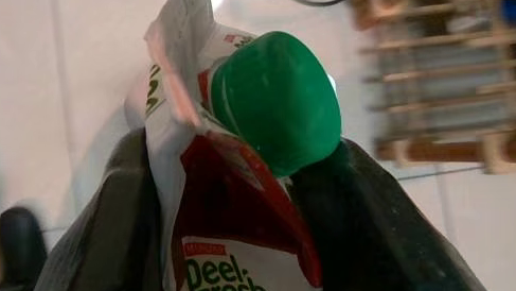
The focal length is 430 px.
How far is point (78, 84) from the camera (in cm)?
68.9
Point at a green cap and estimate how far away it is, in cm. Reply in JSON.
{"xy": [273, 97], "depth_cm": 7.2}
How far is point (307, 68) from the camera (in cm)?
7.3
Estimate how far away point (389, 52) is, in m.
0.691
